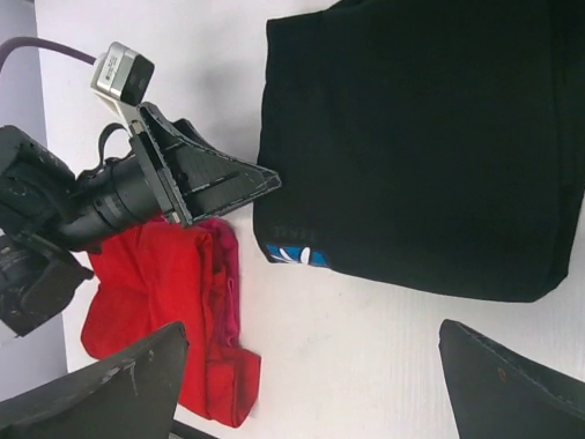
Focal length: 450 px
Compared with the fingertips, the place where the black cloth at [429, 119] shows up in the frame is higher.
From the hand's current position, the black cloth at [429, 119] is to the right.
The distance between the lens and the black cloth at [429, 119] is 300 millimetres.
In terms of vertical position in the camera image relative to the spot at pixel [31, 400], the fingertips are further up.
